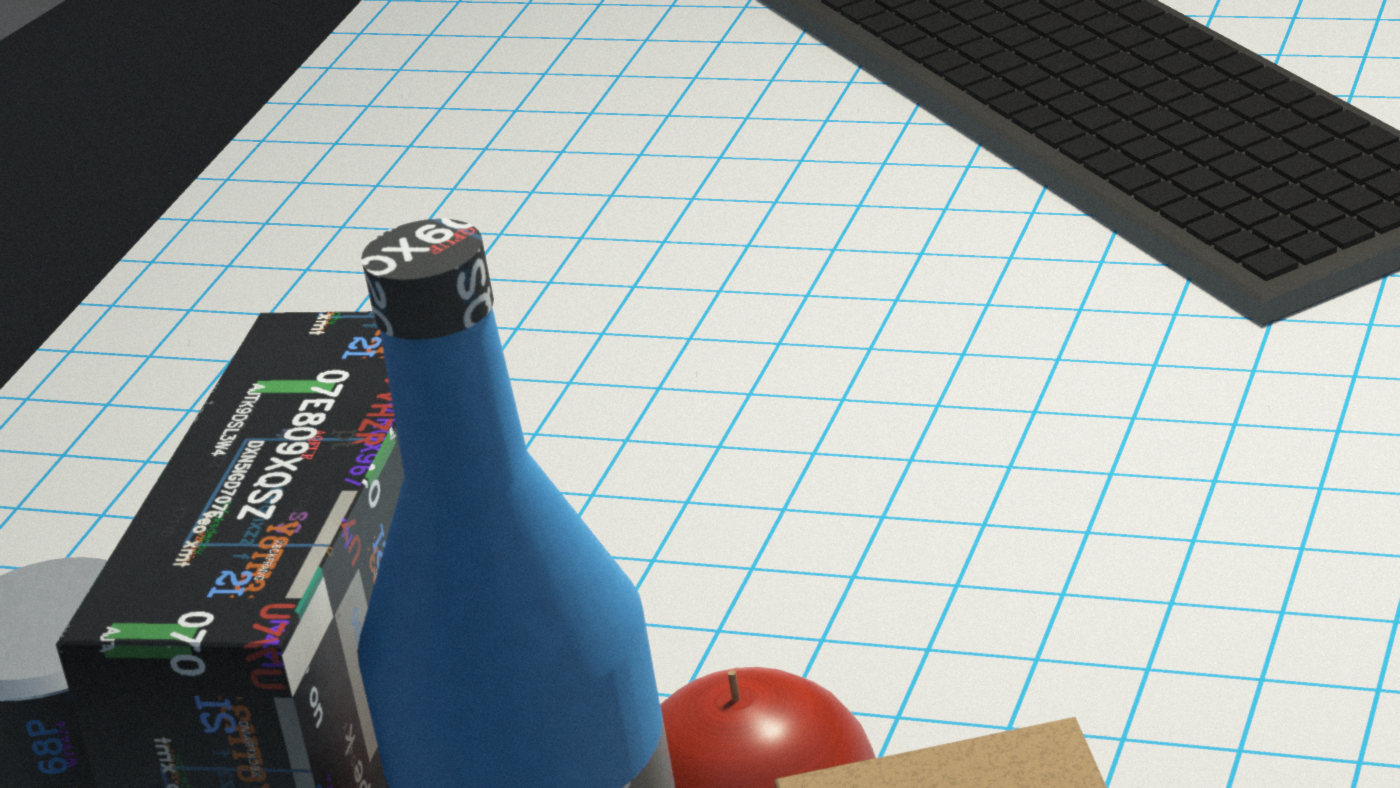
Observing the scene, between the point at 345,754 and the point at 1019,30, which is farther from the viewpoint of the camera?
the point at 1019,30

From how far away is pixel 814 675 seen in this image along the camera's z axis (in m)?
1.127

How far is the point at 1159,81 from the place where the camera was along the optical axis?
4.733 feet

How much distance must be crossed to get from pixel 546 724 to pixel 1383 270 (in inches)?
23.18

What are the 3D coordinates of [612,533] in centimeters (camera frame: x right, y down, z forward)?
(-3.3, 5.3, 122.1)

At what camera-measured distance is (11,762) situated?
1.009 meters

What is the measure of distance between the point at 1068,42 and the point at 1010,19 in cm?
4.0

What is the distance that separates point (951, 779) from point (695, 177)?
57.5 centimetres

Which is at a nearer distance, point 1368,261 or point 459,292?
point 459,292

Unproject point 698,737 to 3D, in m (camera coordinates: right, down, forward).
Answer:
(0.000, 0.105, 0.986)

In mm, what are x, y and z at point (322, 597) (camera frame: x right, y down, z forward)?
(-100, 54, 860)

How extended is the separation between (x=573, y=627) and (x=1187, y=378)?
0.495 metres

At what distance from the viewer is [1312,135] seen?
4.523 feet

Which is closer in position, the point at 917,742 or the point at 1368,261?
the point at 917,742

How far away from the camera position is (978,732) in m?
1.087

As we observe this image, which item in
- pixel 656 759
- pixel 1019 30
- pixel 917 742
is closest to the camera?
pixel 656 759

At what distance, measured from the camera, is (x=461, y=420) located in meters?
0.798

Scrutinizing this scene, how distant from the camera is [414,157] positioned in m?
1.516

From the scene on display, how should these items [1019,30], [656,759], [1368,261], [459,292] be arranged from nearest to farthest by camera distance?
1. [459,292]
2. [656,759]
3. [1368,261]
4. [1019,30]

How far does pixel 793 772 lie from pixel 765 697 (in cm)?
2.8

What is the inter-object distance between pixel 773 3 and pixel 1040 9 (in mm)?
145

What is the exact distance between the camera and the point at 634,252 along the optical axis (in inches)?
55.40

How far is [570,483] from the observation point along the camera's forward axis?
1.255m
